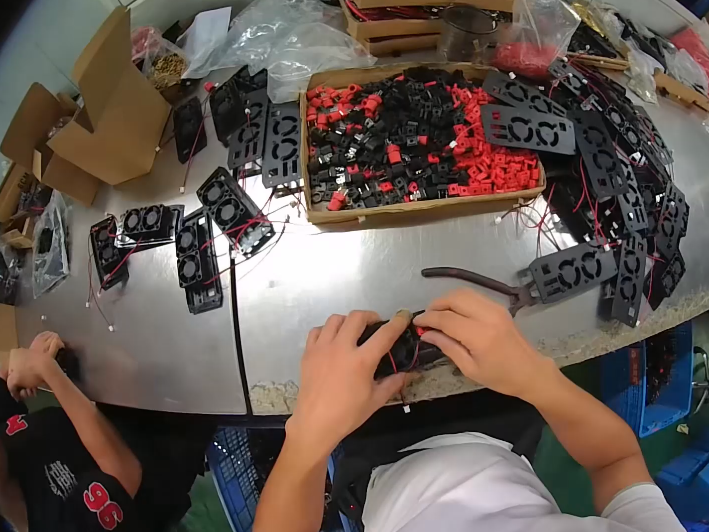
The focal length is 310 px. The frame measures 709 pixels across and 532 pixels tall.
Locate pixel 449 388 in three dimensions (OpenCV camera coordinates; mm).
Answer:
(108, 144, 325)

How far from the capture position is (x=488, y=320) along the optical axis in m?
0.248

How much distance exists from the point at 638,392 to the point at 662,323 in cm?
79.0

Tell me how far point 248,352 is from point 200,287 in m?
0.108

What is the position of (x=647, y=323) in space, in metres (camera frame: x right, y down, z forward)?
(0.446, 0.084, 0.300)

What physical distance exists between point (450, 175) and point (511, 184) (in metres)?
0.081

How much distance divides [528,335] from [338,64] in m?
0.470

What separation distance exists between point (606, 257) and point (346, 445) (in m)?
0.588

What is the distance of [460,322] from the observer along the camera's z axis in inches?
10.14

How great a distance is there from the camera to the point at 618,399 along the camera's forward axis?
2.654 ft

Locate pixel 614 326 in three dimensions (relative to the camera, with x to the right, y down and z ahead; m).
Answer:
(0.366, 0.083, 0.312)

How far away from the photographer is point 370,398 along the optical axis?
26.6 centimetres

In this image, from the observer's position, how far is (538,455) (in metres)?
0.387

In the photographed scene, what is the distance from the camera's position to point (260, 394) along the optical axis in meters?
0.347

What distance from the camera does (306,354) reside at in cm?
29.6

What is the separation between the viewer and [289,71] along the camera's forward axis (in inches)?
14.10

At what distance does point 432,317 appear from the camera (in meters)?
0.279

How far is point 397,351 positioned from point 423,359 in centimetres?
3.3

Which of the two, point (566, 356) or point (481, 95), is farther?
point (481, 95)
